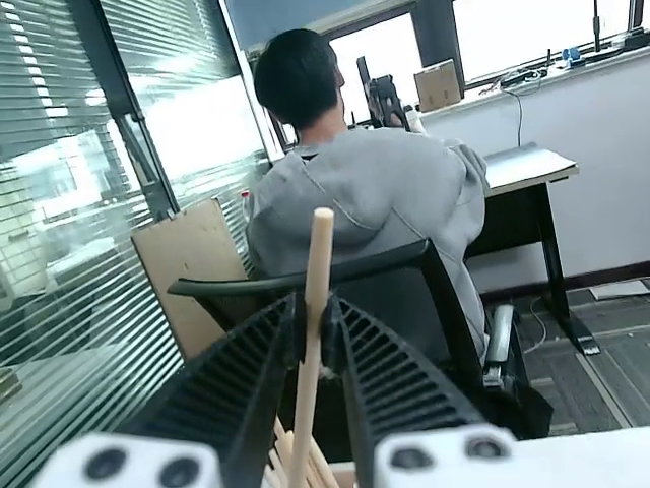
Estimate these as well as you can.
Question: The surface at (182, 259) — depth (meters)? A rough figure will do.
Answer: 1.23 meters

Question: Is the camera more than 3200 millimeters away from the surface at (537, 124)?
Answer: no

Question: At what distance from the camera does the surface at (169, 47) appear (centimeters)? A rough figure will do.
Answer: 169 centimeters

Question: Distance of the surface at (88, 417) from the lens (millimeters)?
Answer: 929 millimeters

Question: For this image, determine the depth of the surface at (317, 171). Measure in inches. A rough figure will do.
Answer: 34 inches

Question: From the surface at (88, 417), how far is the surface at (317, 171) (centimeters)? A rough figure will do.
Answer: 68 centimeters

